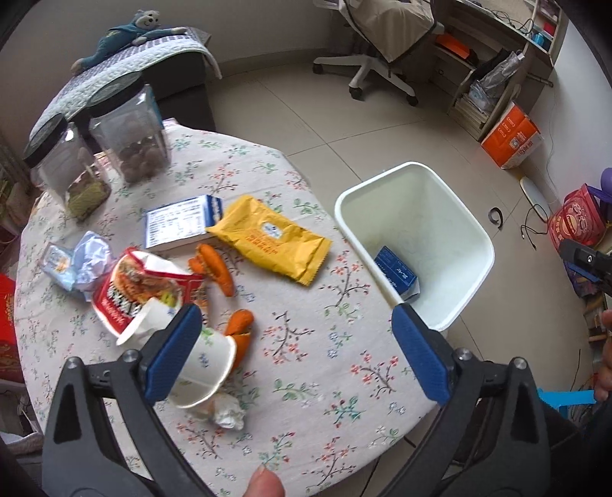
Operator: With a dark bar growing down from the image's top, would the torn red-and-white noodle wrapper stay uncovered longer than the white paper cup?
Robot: no
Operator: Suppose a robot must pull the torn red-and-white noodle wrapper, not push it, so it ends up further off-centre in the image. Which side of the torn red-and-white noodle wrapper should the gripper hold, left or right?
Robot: left
